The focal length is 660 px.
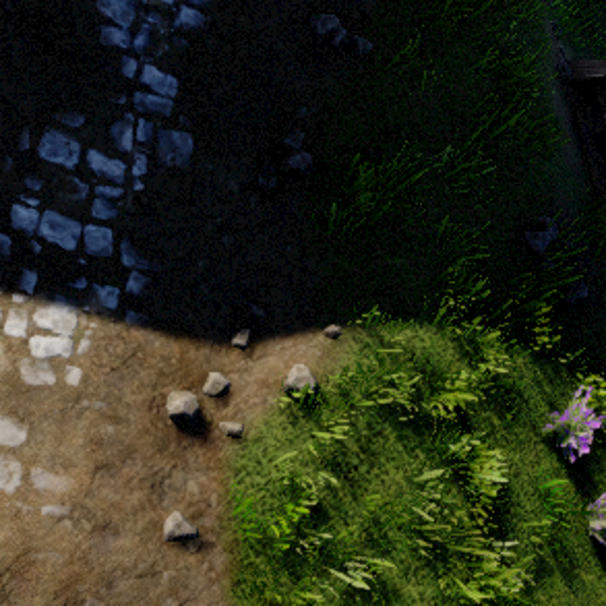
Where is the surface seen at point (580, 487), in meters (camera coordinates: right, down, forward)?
(3.05, 2.06, 7.18)

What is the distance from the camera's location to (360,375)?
6.31m

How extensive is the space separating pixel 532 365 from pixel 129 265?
4339mm

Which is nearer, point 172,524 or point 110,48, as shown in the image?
point 172,524

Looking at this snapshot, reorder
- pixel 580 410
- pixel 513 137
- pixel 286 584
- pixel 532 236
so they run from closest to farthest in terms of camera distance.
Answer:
pixel 286 584
pixel 580 410
pixel 532 236
pixel 513 137

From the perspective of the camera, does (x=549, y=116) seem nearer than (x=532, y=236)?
No

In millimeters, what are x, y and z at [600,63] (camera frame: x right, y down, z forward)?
(4369, -3382, 10892)

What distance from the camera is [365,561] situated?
18.9ft

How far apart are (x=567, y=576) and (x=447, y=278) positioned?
3.37 meters

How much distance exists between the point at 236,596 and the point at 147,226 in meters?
3.34

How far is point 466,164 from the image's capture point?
7.28 metres

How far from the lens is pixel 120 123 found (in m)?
6.21

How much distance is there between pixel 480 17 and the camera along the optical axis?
838 centimetres

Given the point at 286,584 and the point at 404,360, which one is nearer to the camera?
the point at 286,584

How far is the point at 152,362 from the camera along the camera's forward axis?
5666 millimetres

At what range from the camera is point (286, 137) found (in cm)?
678

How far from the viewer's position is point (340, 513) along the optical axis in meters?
5.81

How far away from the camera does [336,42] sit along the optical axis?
23.3 feet

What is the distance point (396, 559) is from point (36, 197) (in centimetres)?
448

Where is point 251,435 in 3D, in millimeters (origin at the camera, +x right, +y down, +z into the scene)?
(-470, 1213, 5829)

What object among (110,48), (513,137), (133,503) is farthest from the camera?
(513,137)

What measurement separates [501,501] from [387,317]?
83.3 inches

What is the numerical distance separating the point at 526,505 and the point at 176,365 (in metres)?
3.85
